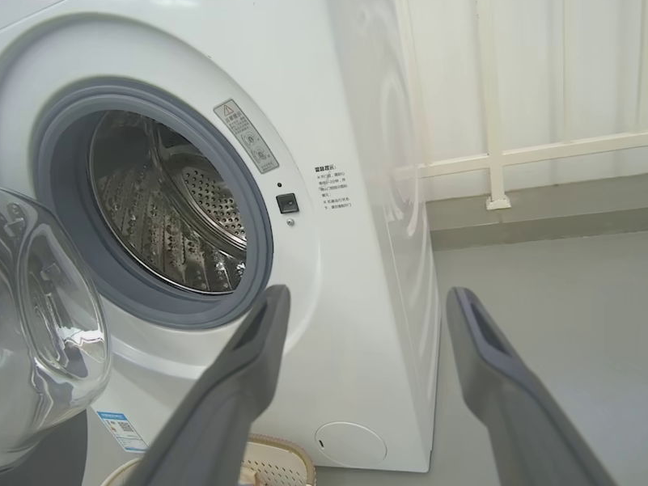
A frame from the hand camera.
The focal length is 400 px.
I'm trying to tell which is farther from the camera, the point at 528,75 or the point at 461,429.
The point at 528,75.
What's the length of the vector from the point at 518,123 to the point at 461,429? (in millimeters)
834 millimetres.
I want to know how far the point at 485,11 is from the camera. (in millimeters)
923 millimetres.
